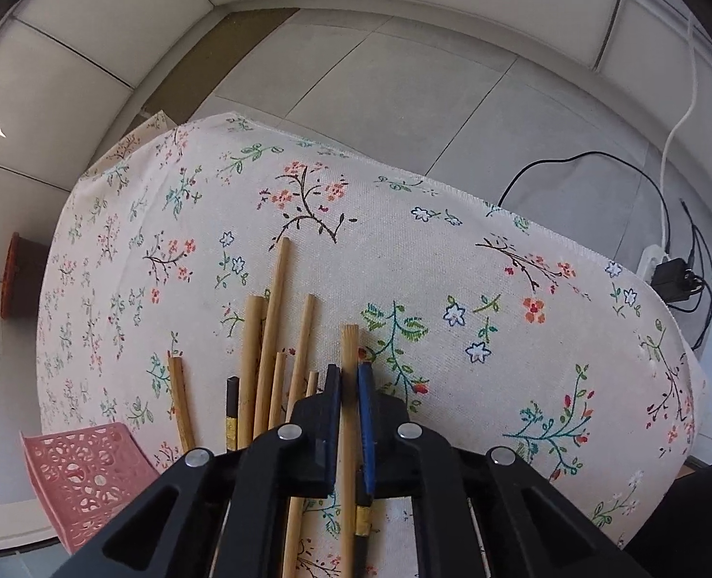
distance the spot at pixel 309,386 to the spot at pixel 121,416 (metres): 0.189
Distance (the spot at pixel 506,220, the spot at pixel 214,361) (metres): 0.176
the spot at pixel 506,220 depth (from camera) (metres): 0.143
